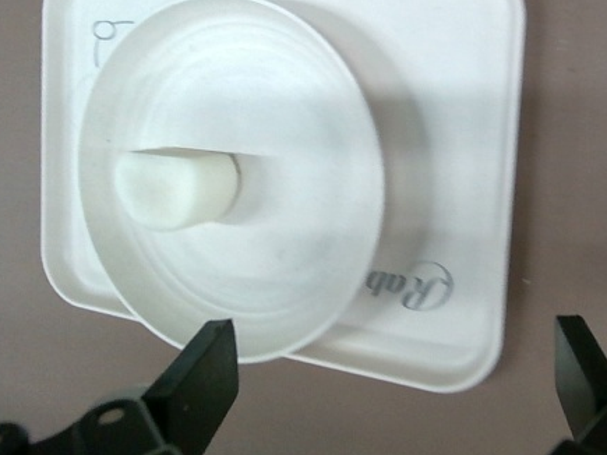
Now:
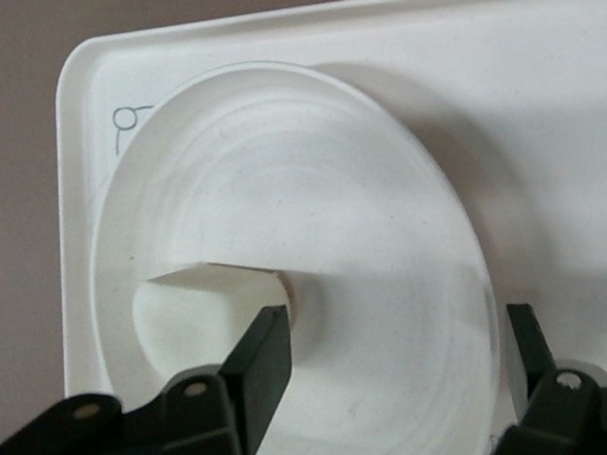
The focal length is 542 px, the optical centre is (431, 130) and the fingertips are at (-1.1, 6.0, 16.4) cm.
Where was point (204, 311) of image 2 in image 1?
[175, 172]
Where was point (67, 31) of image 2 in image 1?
out of view
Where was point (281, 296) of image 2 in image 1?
[232, 170]
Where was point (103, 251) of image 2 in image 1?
[87, 132]
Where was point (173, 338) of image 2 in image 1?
[149, 191]
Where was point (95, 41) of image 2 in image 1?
out of view
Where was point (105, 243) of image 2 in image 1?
[88, 126]
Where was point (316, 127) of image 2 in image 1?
[267, 47]
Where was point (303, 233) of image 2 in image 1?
[251, 127]
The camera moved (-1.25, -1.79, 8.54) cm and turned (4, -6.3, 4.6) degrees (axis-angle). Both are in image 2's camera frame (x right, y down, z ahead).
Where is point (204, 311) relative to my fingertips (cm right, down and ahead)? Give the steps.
Match in image 1: (175, 172)
Lens distortion: small
Corrected for the turn = (175, 172) rotated by (-4, 6.3, -4.6) degrees = (248, 225)
Shift in y = 225 - 311 = -86 px
Pixels from centre = 225 - 130 = 95 px
Depth = (focal length * move down - pixels from centre * move ahead) / shift = (542 * (-1.79) - 95 * 8.54) / (-86) = (-970.18 - 811.3) / (-86) = -1781.48 / (-86) = 20.7 cm
Right of the camera ~ -8.8 cm
Down from the camera ~ 7.0 cm
Offset = (right, down, depth) - fingertips = (-8.8, 7.0, 20.7) - (-1.1, 6.0, 16.4) = (-7.7, 1.0, 4.3) cm
Between the fingers? no
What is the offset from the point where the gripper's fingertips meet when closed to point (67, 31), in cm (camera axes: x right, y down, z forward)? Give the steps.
Match in image 1: out of view, so can't triangulate
Depth by eye ~ 30.2 cm
Right of the camera ~ -20.6 cm
Down from the camera ~ -5.6 cm
Offset = (right, down, depth) - fingertips = (-20.6, -5.6, 30.2) - (-1.1, 6.0, 16.4) = (-19.5, -11.6, 13.8) cm
Between the fingers? no
